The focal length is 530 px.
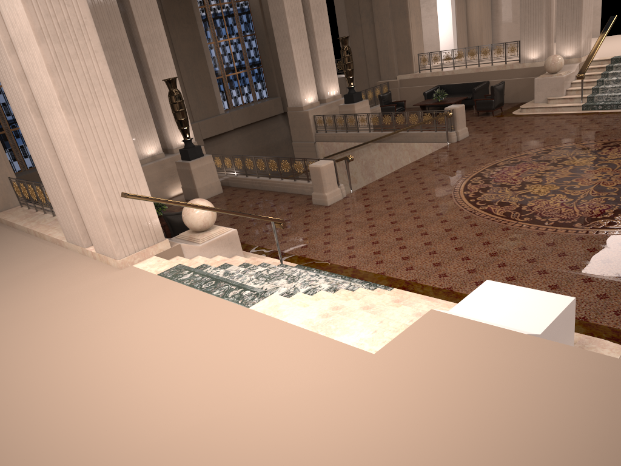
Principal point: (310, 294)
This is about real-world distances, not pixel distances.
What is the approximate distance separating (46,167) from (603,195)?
27.4ft

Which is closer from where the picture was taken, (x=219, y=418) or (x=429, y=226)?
(x=219, y=418)

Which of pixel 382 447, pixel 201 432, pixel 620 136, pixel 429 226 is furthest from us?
pixel 620 136

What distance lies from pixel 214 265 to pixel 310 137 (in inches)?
430

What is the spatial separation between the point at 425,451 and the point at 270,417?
3.55 feet

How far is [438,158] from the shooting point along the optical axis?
40.6 feet

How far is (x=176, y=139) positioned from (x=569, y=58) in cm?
1115

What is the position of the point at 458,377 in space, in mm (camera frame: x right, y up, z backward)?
(1001, -565, -3623)

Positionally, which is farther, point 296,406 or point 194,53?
point 194,53

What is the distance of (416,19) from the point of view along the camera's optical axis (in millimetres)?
18407

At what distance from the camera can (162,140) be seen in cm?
1412

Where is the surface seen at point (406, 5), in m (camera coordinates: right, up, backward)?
(3.24, 9.74, -18.00)

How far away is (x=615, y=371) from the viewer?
11.1ft

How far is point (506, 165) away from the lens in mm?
10975

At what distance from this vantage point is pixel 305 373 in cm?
400

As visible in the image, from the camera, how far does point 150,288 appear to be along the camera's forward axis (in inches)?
238

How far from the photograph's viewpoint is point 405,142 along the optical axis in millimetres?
14466

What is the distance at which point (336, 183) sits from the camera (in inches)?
425

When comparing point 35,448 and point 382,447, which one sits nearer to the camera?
point 382,447

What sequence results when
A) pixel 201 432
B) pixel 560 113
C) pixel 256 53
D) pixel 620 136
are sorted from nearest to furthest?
pixel 201 432, pixel 620 136, pixel 560 113, pixel 256 53

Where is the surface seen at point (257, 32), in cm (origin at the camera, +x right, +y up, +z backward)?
(-231, 1141, -2330)

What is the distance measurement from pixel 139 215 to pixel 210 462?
14.2 feet

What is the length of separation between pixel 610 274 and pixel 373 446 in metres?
4.62
